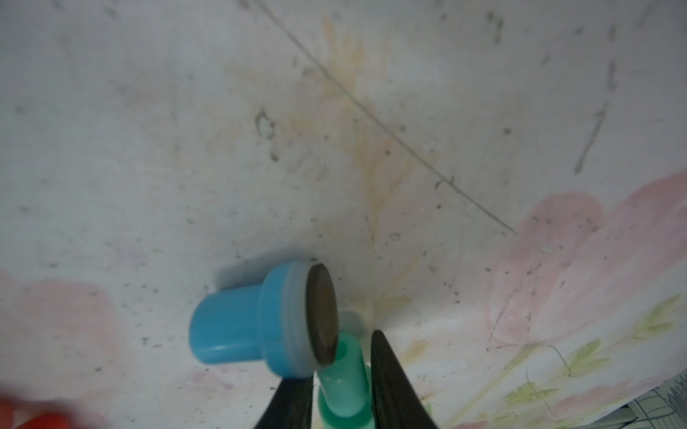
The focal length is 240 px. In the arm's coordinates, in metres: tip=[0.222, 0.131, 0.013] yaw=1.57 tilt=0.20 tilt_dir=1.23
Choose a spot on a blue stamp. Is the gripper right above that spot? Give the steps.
Blue stamp: pixel (260, 326)
Spot straight below the gripper: (341, 346)
Gap right in the picture: about -0.023 m
Gap up in the picture: about 0.043 m
Picture right, in the arm's axes = (cos(yaw), sin(yaw)) = (cos(1.57), sin(1.57)) = (0.001, 1.000)
Picture up, in the arm's axes = (-sin(yaw), cos(yaw)) = (-1.000, 0.001)
Move = gap right * picture right + gap up * picture up = -0.023 * (0.001, 1.000) + 0.043 * (-1.000, 0.001) = (-0.043, -0.023) m
New position = tip + move = (0.222, 0.131) + (-0.043, -0.023) = (0.179, 0.108) m
Distance to move = sqrt((-0.043)^2 + (-0.023)^2) = 0.049 m
Lined up (within 0.02 m)? 0.049 >= 0.02, so no
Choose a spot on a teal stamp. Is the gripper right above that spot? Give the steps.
Teal stamp: pixel (344, 381)
Spot straight below the gripper: (341, 346)
Gap right in the picture: about -0.002 m
Gap up in the picture: about 0.004 m
Picture right, in the arm's axes = (cos(yaw), sin(yaw)) = (cos(1.57), sin(1.57)) = (0.001, 1.000)
Picture up, in the arm's axes = (-sin(yaw), cos(yaw)) = (-1.000, 0.001)
Move = gap right * picture right + gap up * picture up = -0.002 * (0.001, 1.000) + 0.004 * (-1.000, 0.001) = (-0.004, -0.002) m
New position = tip + move = (0.222, 0.131) + (-0.004, -0.002) = (0.218, 0.129) m
Distance to move = sqrt((-0.004)^2 + (-0.002)^2) = 0.004 m
Lined up (within 0.02 m)? 0.004 < 0.02, so yes
